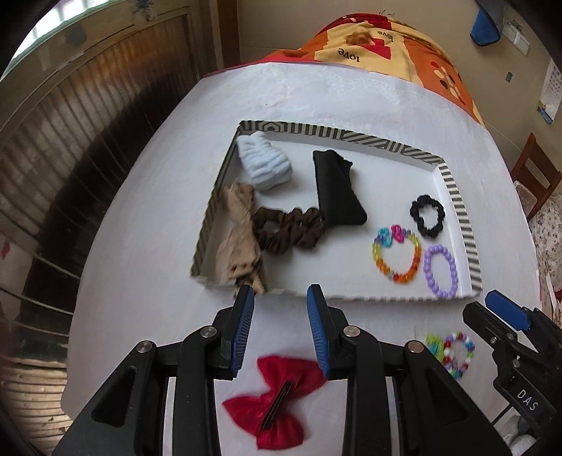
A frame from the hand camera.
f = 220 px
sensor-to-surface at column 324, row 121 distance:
33 cm
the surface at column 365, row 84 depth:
33 cm
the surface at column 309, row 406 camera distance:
16 cm
